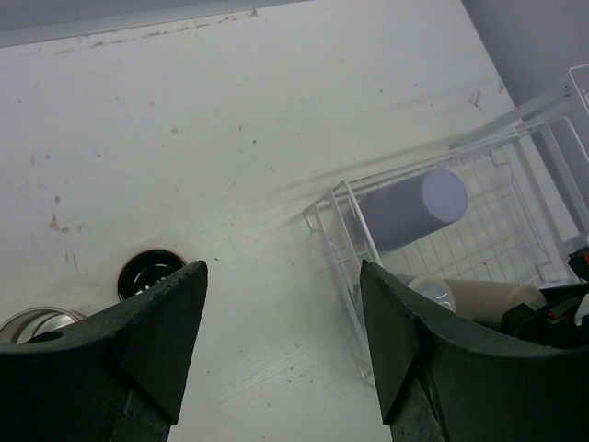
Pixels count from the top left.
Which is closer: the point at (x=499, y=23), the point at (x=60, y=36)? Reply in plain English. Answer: The point at (x=60, y=36).
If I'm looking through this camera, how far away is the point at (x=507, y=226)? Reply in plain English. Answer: Maybe 63.3 centimetres.
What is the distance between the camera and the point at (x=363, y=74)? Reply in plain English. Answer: It's roughly 60.3 centimetres from the lens.
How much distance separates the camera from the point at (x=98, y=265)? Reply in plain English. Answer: Depth: 41.8 centimetres.
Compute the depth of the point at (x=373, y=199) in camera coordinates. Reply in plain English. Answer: The camera is 46.4 centimetres from the point at (x=373, y=199).
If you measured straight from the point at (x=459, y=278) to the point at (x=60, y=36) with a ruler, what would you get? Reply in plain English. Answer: It's about 67.1 centimetres.
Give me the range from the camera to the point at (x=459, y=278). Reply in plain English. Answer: Somewhere near 57.7 centimetres.
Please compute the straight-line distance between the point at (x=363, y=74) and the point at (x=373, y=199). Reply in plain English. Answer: That's roughly 26.1 centimetres.
